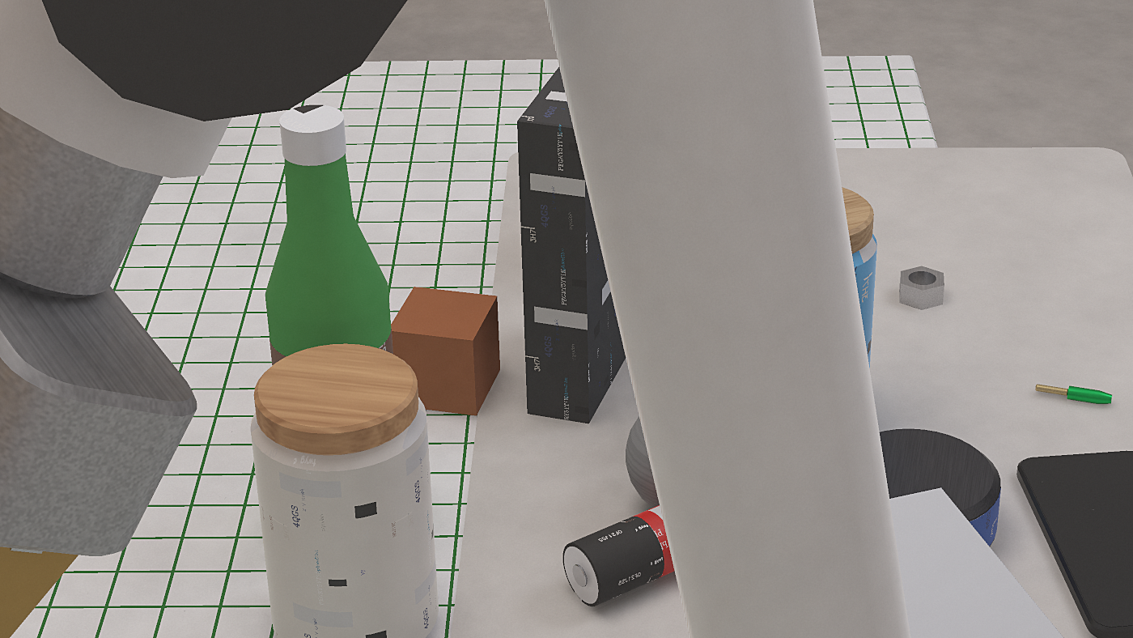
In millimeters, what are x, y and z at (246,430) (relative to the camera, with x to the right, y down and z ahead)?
(-177, 62, 1220)

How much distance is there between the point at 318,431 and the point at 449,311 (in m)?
0.264

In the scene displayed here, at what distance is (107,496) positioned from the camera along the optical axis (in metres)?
0.559

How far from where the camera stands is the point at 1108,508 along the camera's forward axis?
112.5 cm

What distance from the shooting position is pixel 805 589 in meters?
0.680

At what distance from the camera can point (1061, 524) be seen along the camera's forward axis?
1.115 metres

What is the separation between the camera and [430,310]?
4.030 feet

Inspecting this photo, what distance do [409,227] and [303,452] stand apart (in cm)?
45.1

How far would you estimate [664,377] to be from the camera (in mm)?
645

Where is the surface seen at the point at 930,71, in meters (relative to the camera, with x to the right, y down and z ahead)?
(0.502, -0.341, 3.038)

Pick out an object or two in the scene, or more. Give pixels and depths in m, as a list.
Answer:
- jar [345, 495]: 0.986 m
- battery [618, 558]: 1.065 m

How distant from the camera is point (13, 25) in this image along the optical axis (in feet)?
1.795

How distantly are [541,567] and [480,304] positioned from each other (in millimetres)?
187

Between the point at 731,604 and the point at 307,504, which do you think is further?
the point at 307,504

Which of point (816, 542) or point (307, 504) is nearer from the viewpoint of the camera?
point (816, 542)

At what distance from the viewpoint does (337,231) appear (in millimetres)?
1043

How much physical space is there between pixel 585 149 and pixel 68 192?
14.3 centimetres
